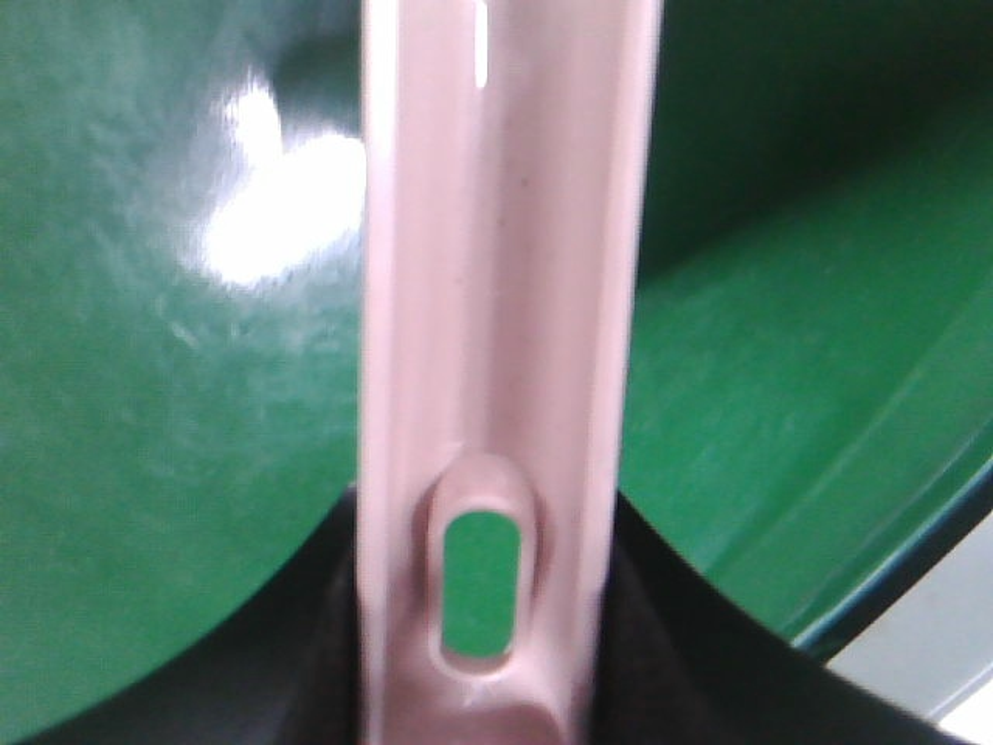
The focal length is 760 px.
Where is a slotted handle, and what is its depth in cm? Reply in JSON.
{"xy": [489, 390], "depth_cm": 11.1}
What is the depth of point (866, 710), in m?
0.06
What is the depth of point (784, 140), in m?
0.16
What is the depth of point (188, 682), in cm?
6.6
